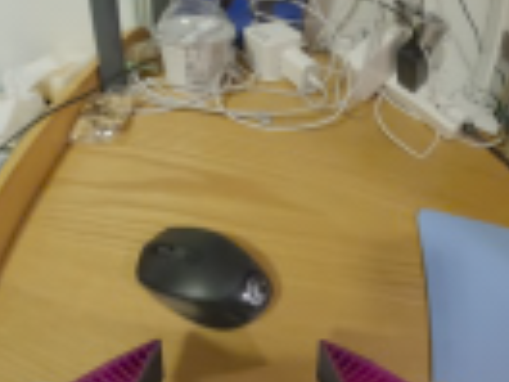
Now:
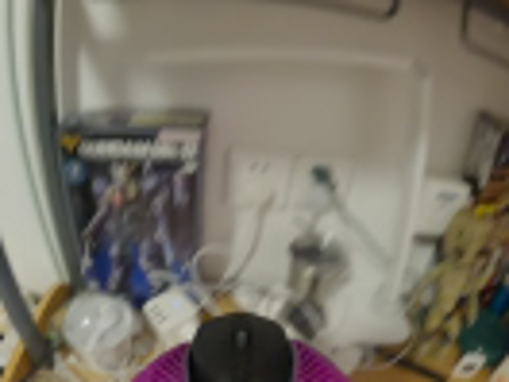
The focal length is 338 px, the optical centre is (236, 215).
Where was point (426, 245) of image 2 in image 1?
out of view
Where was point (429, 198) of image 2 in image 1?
out of view
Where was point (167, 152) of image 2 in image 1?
out of view
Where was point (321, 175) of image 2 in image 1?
out of view
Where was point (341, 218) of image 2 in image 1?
out of view
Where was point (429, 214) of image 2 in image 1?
out of view
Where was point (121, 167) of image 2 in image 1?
out of view
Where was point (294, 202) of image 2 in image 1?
out of view
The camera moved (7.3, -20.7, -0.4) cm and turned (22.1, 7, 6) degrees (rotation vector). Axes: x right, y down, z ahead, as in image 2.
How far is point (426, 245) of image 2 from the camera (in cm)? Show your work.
In image 1: out of view, so can't triangulate
Depth ≈ 54.7 cm
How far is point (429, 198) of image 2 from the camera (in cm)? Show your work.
In image 1: out of view, so can't triangulate
Depth ≈ 44.7 cm
